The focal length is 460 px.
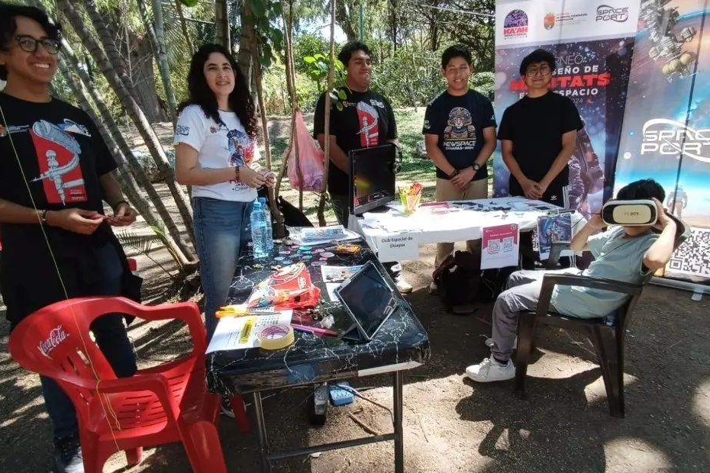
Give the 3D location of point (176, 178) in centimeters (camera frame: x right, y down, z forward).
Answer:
(-84, -27, 224)

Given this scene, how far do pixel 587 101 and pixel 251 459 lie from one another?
12.0ft

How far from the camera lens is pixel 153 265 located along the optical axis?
4.80 m

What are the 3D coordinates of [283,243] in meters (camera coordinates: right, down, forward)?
(-0.37, 0.04, 2.47)

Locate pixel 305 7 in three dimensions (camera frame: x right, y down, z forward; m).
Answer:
(-1.28, -6.07, 12.52)

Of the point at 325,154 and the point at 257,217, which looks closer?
the point at 257,217

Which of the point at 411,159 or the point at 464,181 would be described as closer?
the point at 464,181

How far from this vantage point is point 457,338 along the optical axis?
305 centimetres

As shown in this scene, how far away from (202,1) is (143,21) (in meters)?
2.33

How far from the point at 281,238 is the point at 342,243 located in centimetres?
39

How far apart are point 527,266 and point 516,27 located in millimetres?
2185

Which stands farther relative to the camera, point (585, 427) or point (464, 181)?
point (464, 181)

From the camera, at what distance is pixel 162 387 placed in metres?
1.55

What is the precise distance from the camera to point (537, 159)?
319cm

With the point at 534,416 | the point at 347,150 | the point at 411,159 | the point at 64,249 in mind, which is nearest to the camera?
the point at 64,249

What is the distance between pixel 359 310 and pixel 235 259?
1034 mm

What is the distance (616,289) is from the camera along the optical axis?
6.61ft

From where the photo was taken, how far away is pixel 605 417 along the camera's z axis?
2196 mm

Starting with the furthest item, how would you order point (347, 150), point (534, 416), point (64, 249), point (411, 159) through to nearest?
point (411, 159)
point (347, 150)
point (534, 416)
point (64, 249)

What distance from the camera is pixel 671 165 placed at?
3440 mm

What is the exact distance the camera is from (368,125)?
10.7 feet

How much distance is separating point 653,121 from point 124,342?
3.84 m

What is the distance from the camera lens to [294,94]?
10.3 ft
